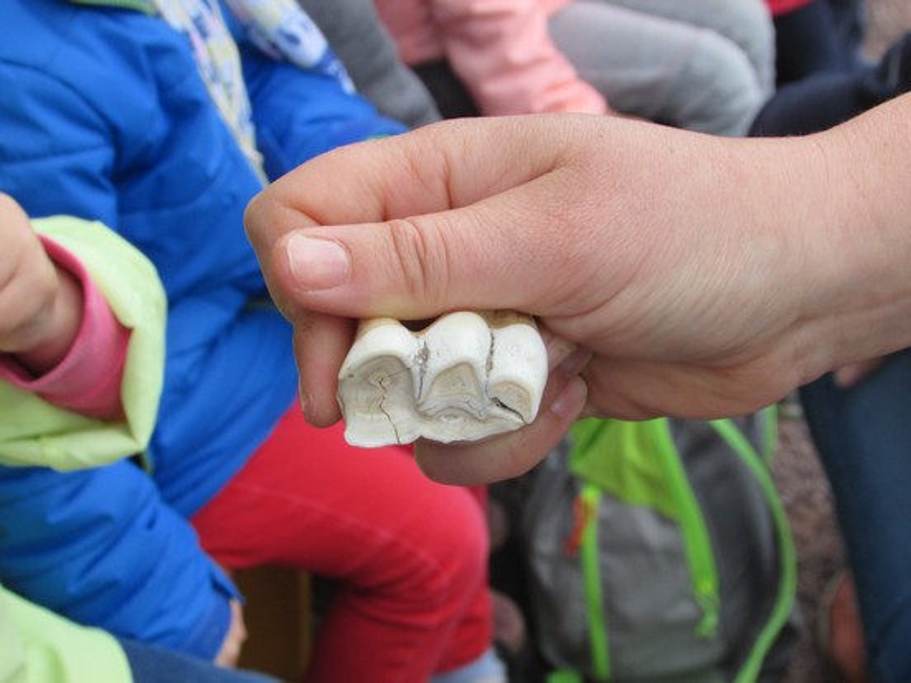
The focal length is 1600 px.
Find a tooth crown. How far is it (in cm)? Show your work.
Position in the image: (443, 378)
Endpoints: (339, 396), (547, 362)
Size in the image = √((547 - 339)² + (396 - 362)²) = 211 px
Physical size ≈ 4.6 cm
Distance from the camera = focal length · physical size / size in the image = 1600 · 4.6 / 211 = 34.9 cm
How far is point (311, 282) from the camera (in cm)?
34.7
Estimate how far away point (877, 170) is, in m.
0.40
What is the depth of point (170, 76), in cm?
48.5
